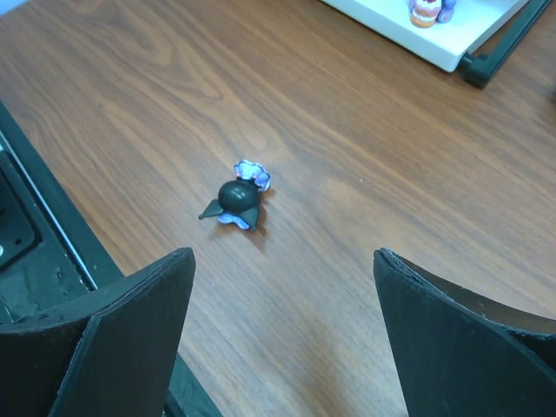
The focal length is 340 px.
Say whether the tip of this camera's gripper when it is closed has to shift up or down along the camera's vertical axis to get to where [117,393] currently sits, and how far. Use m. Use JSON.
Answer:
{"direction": "down", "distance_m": 0.026}

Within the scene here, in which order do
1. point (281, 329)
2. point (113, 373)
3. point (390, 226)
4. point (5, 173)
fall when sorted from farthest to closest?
point (5, 173) > point (390, 226) > point (281, 329) > point (113, 373)

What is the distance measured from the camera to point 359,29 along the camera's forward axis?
385mm

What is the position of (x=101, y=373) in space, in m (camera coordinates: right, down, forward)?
(-0.041, 0.036, 0.075)

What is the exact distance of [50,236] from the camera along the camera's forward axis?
31.4 centimetres

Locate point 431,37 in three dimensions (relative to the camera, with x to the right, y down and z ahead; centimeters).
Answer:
(14.4, -17.4, 33.3)

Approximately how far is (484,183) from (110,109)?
38.4cm

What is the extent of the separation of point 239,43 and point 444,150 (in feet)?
0.842

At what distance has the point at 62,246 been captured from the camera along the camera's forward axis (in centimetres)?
31.0

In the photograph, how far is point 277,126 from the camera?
342mm

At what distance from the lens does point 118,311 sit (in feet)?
0.272

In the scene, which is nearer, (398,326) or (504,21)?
(398,326)

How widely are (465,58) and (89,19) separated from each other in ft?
1.485

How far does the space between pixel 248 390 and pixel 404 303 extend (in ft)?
0.608

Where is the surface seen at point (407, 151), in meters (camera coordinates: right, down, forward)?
(0.114, -0.058, 0.318)

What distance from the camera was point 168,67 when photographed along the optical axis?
0.389 metres

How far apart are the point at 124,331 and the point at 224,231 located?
0.217 m

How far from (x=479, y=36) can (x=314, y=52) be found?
0.541ft

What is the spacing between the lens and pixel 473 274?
0.881 feet

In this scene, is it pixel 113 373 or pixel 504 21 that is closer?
pixel 113 373

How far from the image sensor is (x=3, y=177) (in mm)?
338

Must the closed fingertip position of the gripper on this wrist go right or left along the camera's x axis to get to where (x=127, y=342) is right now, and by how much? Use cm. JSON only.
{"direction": "left", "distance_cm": 3.9}

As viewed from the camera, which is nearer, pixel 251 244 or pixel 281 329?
pixel 281 329

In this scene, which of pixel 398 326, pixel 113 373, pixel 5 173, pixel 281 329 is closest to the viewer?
pixel 113 373

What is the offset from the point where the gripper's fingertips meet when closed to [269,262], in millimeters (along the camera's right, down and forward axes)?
(-11, 23, 138)

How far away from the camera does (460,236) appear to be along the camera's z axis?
0.281 meters

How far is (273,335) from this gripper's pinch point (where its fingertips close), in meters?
0.138
